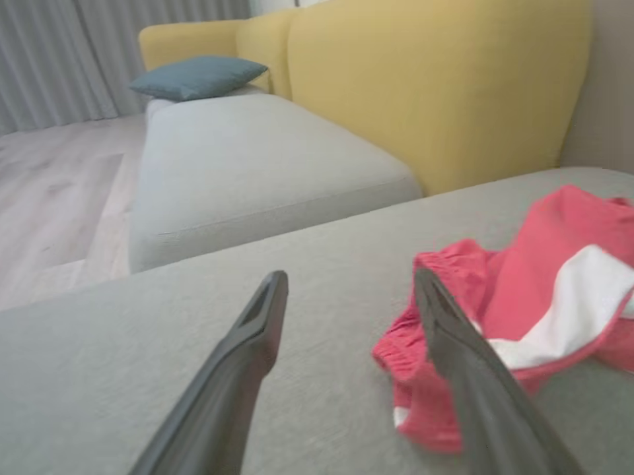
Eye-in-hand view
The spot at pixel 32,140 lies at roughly 104.2 in from the camera.
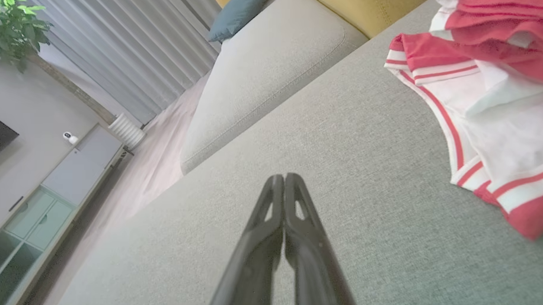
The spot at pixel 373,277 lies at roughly 7.0 in from the camera.
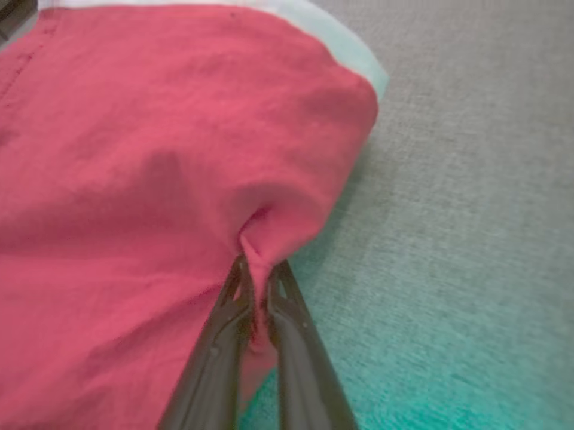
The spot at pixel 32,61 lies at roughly 4.5 in from the camera.
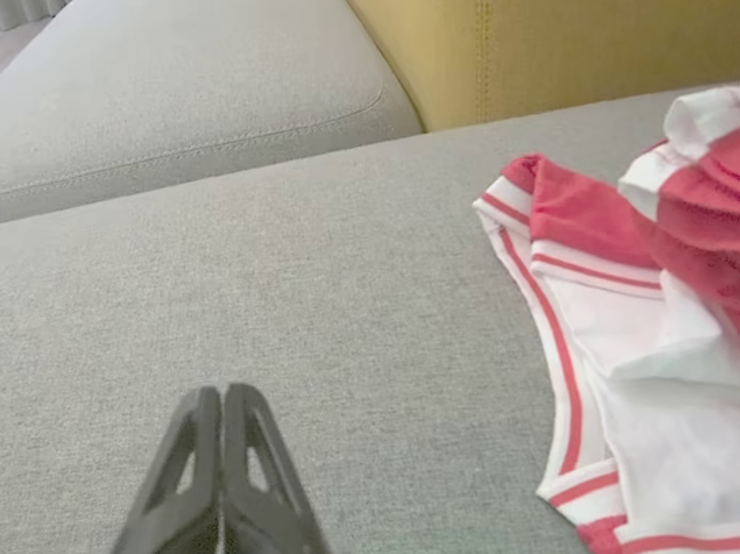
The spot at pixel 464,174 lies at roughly 15.7 in from the camera.
